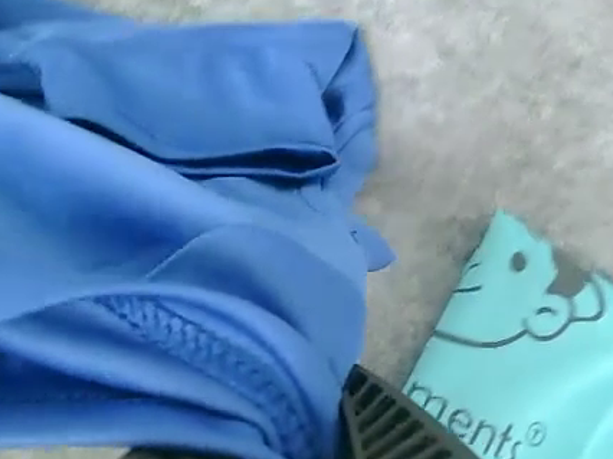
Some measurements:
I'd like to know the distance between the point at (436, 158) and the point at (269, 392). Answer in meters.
0.237 m
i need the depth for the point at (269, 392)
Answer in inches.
4.3 in
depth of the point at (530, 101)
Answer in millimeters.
341 mm
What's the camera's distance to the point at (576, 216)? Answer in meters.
0.341 m
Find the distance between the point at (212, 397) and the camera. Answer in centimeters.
10.7 cm
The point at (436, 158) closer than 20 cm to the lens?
no
